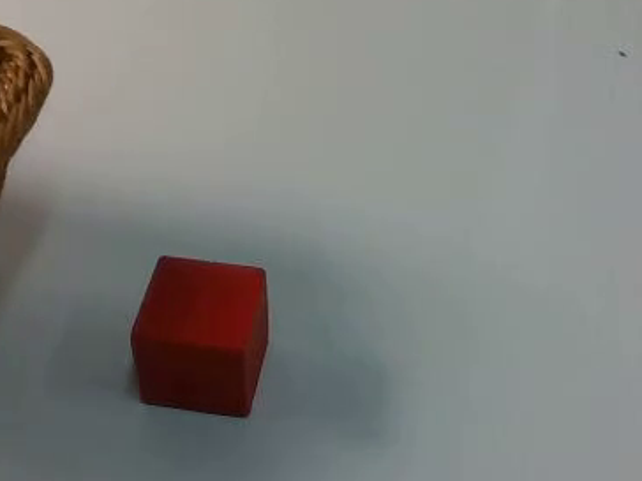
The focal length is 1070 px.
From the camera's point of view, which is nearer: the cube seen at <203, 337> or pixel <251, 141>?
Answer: The cube seen at <203, 337>.
